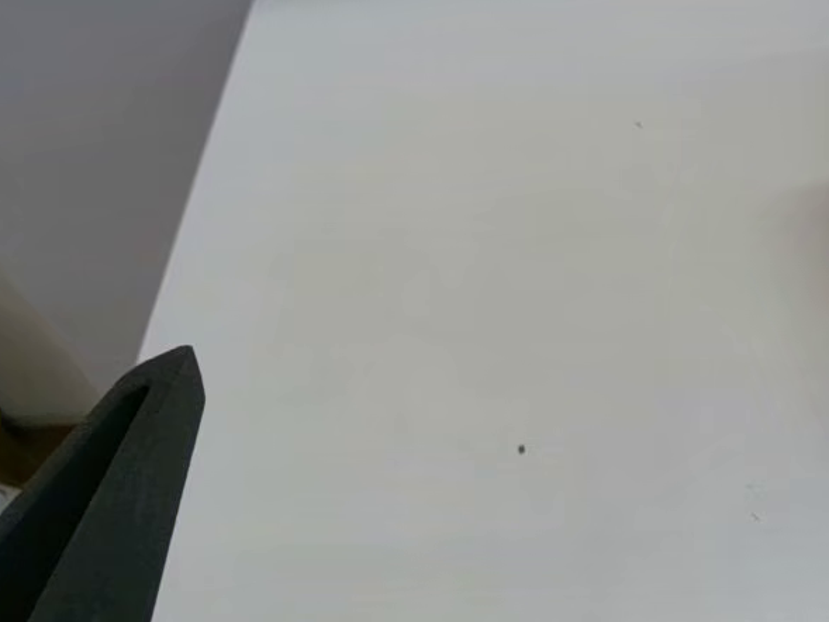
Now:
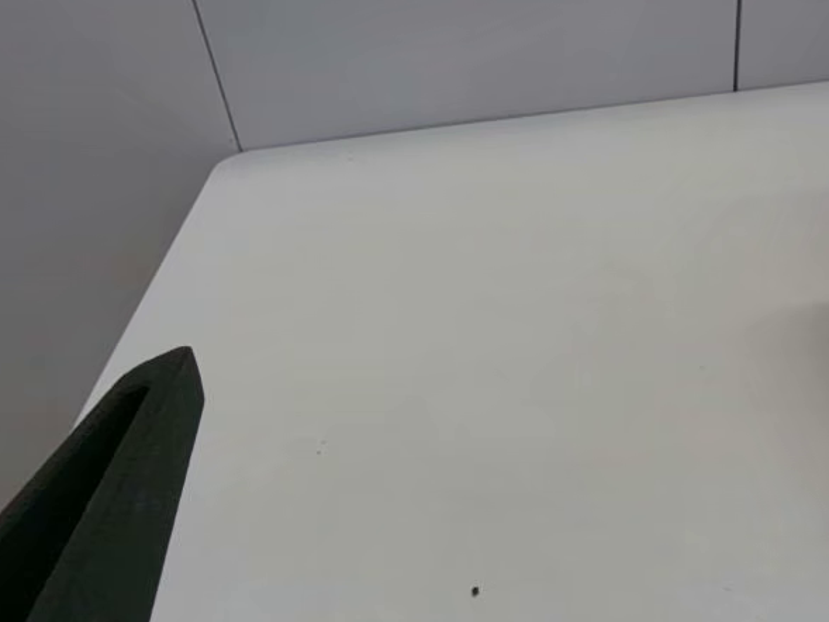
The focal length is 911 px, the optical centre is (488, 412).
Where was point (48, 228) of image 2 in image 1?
[89, 54]
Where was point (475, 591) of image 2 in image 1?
[520, 450]
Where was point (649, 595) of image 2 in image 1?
[663, 458]
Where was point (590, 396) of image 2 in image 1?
[620, 270]
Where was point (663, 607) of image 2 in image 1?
[674, 468]
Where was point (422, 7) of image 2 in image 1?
out of view
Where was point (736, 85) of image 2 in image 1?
out of view
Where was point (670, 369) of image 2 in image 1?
[692, 245]
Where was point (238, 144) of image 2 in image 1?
out of view
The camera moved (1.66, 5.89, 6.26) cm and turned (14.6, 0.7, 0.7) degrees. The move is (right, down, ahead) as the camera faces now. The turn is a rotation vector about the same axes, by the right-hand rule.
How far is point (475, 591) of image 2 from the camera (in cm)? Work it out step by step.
In image 1: (520, 450)
Lens distortion: small
Corrected for the turn = (520, 450) rotated by (-14.6, -0.7, -0.7) degrees = (512, 690)
Shift in y = 690 - 591 = 99 px
Pixels from centre = 690 - 412 = 278 px
Depth = (focal length * move down - pixels from centre * move ahead) / shift = (911 * 5.89 - 278 * 6.26) / 99 = (5365.79 - 1740.28) / 99 = 3625.51 / 99 = 36.6 cm
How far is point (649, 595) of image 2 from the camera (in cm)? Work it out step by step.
In image 1: (663, 458)
Lens distortion: small
Corrected for the turn = (663, 458) rotated by (-14.6, -0.7, -0.7) degrees = (661, 696)
Shift in y = 696 - 595 = 101 px
Pixels from centre = 696 - 412 = 284 px
Depth = (focal length * move down - pixels from centre * move ahead) / shift = (911 * 5.89 - 284 * 6.26) / 101 = (5365.79 - 1777.84) / 101 = 3587.95 / 101 = 35.5 cm
